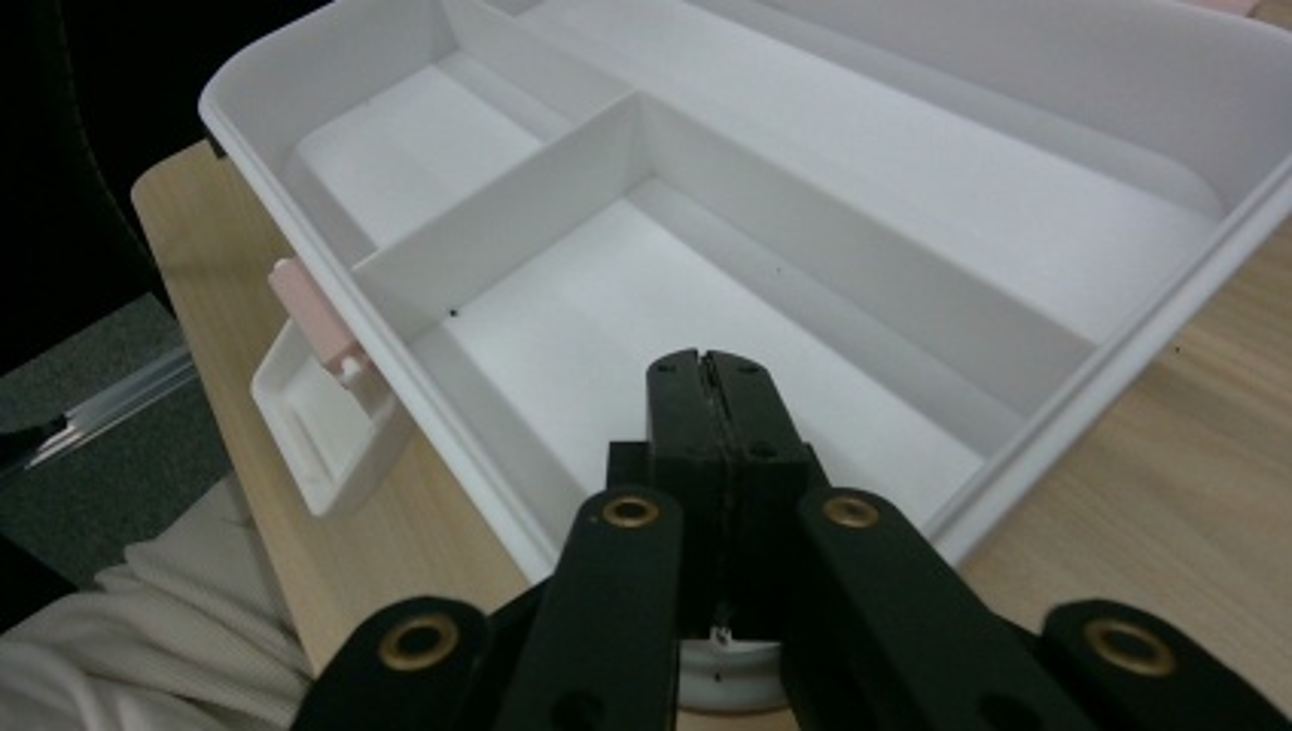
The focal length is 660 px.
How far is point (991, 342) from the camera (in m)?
0.097
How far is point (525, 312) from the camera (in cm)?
14.0
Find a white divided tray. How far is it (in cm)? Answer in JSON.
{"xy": [921, 199], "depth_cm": 14.4}
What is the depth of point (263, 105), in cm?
19.3
